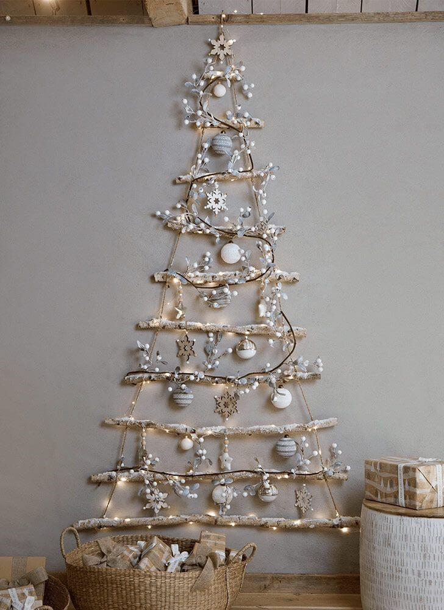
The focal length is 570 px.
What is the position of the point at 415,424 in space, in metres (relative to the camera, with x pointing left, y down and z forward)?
(-0.89, 0.55, 2.63)

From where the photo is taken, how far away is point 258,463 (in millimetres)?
2619

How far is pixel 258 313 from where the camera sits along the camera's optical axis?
8.87ft

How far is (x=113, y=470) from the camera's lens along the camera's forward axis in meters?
2.66

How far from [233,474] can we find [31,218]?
1552 mm

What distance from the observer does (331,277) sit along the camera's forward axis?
271 centimetres

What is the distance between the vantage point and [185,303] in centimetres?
272

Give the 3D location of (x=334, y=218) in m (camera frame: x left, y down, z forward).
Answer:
(-0.54, -0.41, 2.73)

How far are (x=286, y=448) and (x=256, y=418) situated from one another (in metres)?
0.21

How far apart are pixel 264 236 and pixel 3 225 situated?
4.17ft

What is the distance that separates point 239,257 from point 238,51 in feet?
3.35

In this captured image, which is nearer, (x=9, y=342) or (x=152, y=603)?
(x=152, y=603)

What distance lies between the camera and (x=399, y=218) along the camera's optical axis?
2723 mm

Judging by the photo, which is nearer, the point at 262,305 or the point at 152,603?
the point at 152,603

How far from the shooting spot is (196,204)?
8.95 ft

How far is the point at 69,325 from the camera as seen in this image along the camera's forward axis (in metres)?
2.74

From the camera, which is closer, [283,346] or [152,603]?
[152,603]

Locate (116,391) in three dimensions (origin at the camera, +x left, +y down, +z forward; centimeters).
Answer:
(50, 41, 270)

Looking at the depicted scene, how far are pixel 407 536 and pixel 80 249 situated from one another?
6.16 feet

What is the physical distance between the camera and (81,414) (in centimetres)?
270

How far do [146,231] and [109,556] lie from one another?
143cm
